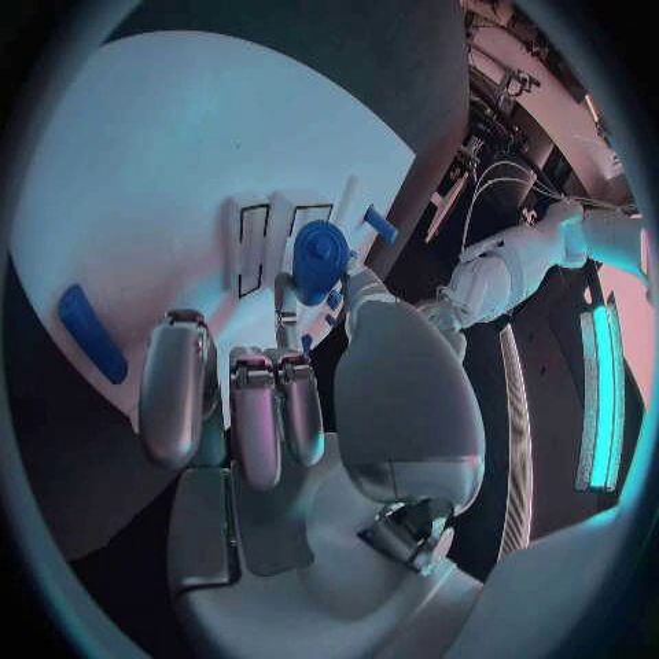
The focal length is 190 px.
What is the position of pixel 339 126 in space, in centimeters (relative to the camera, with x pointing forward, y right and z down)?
(10.1, 1.1, -11.7)

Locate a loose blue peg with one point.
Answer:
(92, 334)

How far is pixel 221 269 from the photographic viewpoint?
10.8 centimetres

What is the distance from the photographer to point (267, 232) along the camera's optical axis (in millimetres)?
104

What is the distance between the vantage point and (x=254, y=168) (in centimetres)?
8.2

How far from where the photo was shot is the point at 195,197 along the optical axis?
0.220 ft

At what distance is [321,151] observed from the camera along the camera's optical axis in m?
0.107

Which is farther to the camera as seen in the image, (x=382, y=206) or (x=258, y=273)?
(x=382, y=206)

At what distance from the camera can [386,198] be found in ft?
0.776

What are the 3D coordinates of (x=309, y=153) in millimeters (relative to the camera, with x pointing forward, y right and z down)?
(102, -10, -95)

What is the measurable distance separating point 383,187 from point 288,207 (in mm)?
173

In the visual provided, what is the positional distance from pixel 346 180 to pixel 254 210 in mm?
103

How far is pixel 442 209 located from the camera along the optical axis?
1.149 meters

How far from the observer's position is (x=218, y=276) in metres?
0.110

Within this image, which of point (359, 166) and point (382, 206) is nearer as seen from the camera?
point (359, 166)

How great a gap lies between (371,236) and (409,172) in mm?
115

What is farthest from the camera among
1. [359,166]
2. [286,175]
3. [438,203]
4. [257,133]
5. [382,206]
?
[438,203]

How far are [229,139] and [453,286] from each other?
0.369m
